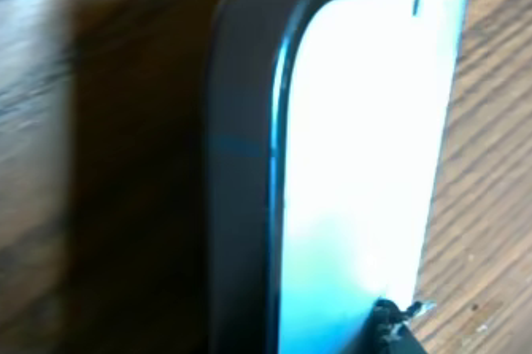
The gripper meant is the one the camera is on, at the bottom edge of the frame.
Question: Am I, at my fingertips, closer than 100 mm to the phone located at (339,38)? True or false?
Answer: true

